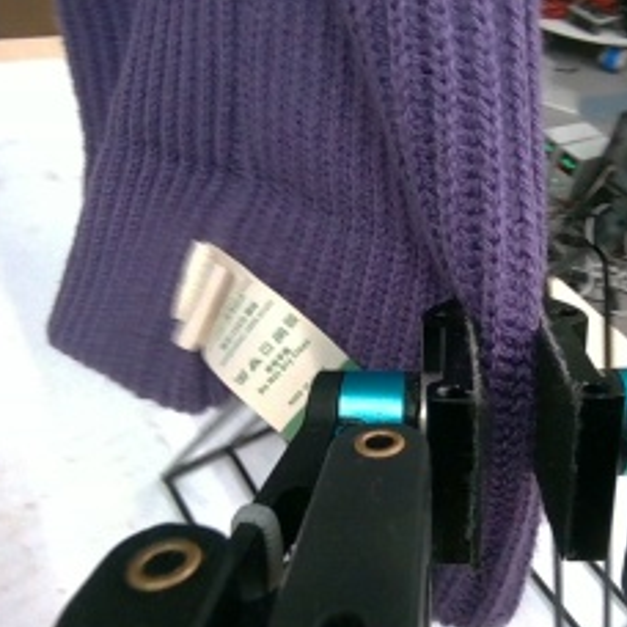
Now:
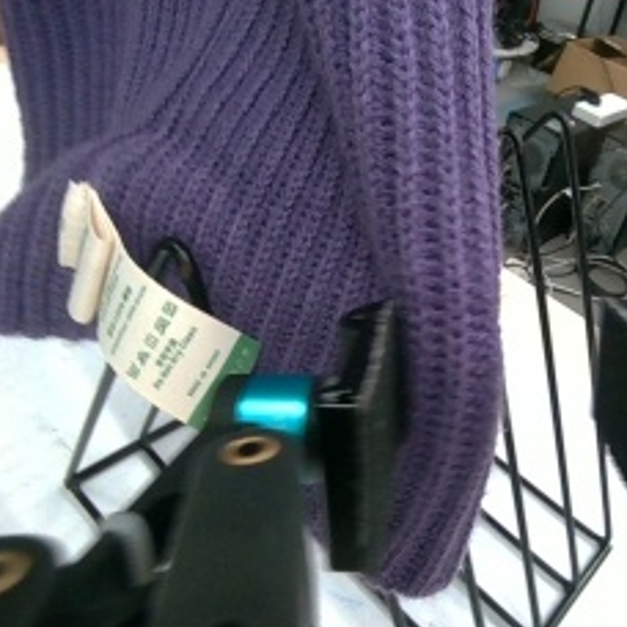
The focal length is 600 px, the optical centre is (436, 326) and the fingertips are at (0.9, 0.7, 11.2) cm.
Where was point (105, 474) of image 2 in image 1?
[195, 473]
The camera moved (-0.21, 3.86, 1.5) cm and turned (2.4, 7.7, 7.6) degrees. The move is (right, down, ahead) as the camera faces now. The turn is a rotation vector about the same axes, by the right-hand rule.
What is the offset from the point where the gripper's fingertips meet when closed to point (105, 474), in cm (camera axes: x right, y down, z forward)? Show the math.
In image 1: (195, 473)
Lens distortion: small
Without the rotation = (195, 473) rotated by (-2.4, -7.7, -7.6) degrees = (117, 549)
Disparity in y = 549 − 474 = 75 px
Pixels from centre = 549 − 326 = 223 px
Depth = (focal length × move down − pixels from centre × move ahead) / disparity = (600 × 3.86 − 223 × 1.5) / 75 = (2316 − 334.5) / 75 = 1981.5 / 75 = 26.4 cm
Right of the camera = (x − centre x) × depth / focal length = (105 − 436) × 26.4 / 600 = -14.6 cm
Down from the camera = (y − centre y) × depth / focal length = (474 − 326) × 26.4 / 600 = 6.5 cm
From the fingertips = (right, down, depth) − fingertips = (-14.6, 6.5, 26.4) − (0.9, 0.7, 11.2) = (-15.5, 5.8, 15.2) cm
Would the fingertips close on that exact spot? no
